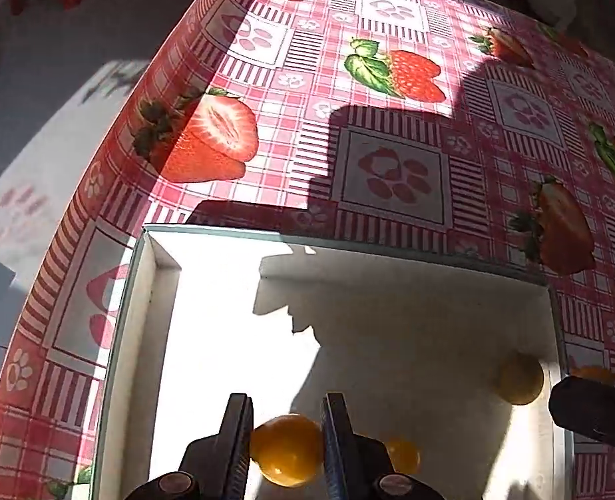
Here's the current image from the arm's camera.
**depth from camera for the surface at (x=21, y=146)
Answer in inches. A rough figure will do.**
37 inches.

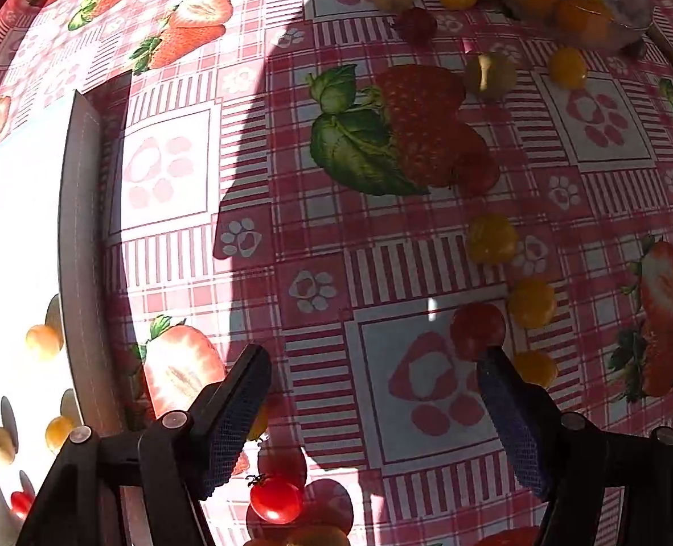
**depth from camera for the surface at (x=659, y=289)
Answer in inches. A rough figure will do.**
5 inches.

